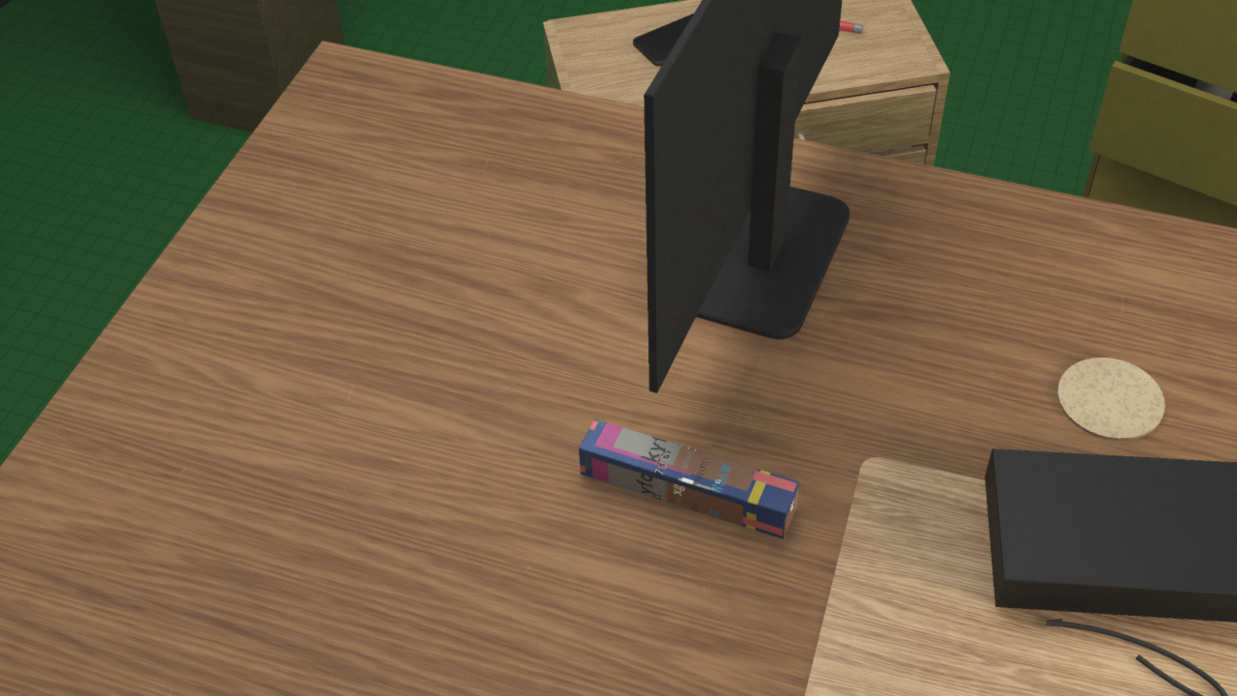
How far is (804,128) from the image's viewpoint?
2.088 metres

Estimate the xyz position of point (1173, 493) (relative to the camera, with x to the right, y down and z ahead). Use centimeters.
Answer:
(50.4, 13.2, 137.1)

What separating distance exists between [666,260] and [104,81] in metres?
2.066

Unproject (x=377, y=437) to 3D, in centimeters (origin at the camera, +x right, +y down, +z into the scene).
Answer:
(-23.9, 8.9, 149.8)

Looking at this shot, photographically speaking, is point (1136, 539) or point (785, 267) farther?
point (785, 267)

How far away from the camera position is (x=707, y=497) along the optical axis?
1.404m

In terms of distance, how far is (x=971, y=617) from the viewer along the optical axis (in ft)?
4.415

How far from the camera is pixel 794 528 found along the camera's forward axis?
141.4 centimetres

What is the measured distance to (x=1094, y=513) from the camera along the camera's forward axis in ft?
4.459

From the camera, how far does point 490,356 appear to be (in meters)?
1.563

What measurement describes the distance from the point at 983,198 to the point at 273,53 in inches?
59.33

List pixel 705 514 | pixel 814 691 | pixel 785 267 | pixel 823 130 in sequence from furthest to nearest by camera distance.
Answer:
pixel 823 130 → pixel 785 267 → pixel 705 514 → pixel 814 691

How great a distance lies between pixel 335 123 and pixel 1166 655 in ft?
3.596

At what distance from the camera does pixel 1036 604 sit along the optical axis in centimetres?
134.2

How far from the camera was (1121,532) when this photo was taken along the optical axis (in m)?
1.346

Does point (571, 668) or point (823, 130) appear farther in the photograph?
point (823, 130)

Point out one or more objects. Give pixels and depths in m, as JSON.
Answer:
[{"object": "monitor", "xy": [733, 170], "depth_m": 1.451}]

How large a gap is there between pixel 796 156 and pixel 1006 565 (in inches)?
23.91
